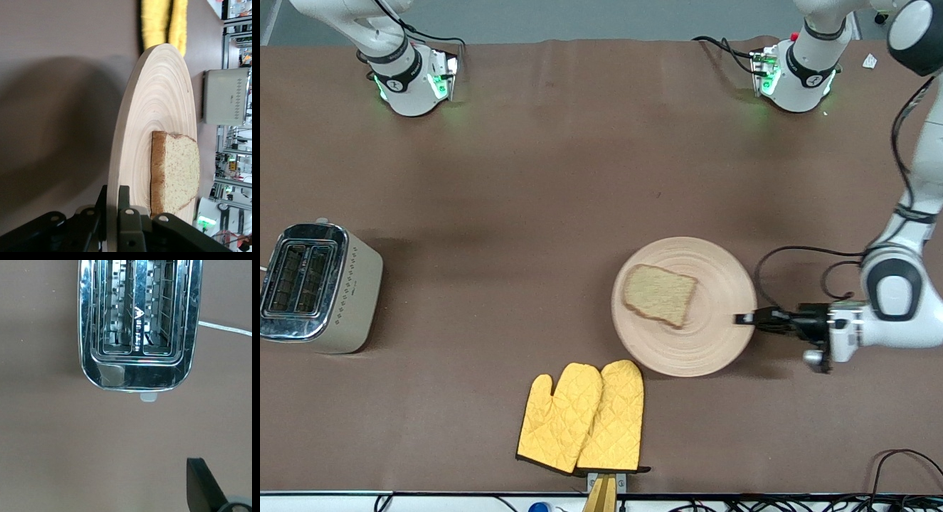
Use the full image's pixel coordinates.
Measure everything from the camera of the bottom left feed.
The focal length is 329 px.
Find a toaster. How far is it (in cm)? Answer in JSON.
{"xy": [141, 293], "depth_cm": 41.2}
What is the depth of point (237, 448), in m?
0.65
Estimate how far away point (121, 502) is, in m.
0.68
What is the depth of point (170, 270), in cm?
43.6
